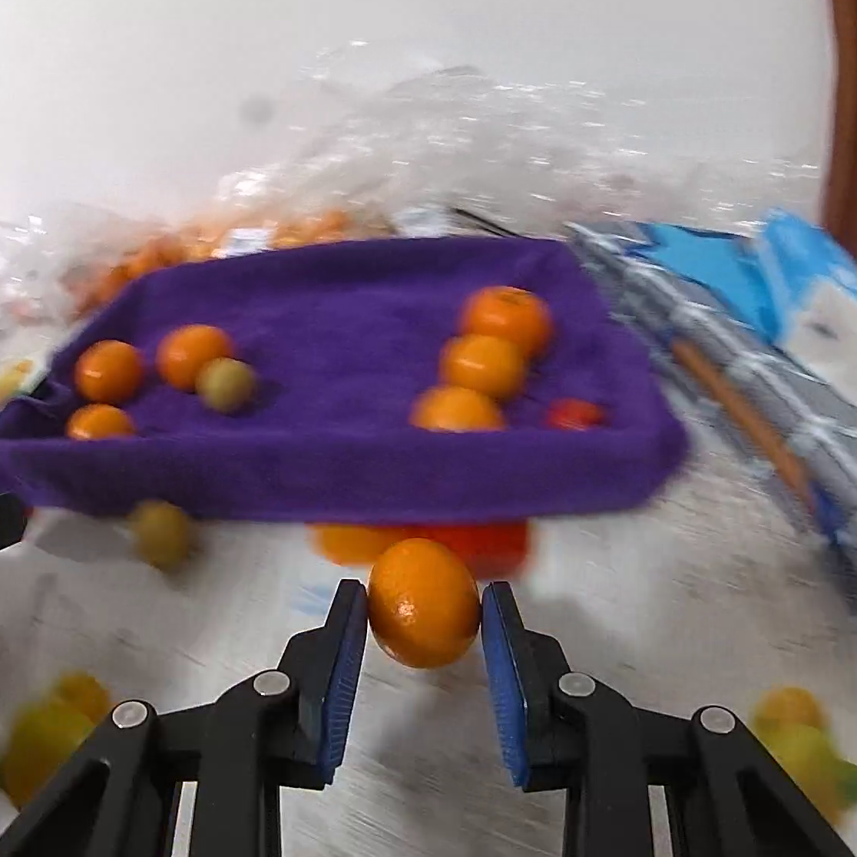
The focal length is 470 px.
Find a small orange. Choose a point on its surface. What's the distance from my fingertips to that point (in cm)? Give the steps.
Where the fingertips would meet: at (427, 604), depth ≈ 12.9 cm
Small orange: at (425, 602), depth ≈ 11.1 cm
Forward = object depth - fingertip depth = 11.1 - 12.9 = -1.8 cm
Right of the fingertips ≈ -0.1 cm
Down from the fingertips ≈ -0.5 cm
Total distance = sqrt(forward^2 + right^2 + down^2) = sqrt((-1.8)^2 + (-0.1)^2 + (-0.5)^2) = 1.9 cm
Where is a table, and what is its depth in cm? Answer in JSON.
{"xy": [415, 835], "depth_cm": 10.0}
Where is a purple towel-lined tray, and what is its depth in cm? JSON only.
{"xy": [331, 475], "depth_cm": 16.1}
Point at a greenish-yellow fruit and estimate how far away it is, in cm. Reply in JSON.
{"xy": [225, 383], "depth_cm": 20.9}
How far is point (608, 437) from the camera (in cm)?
15.2
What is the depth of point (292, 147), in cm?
36.6
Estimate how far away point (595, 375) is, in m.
0.201
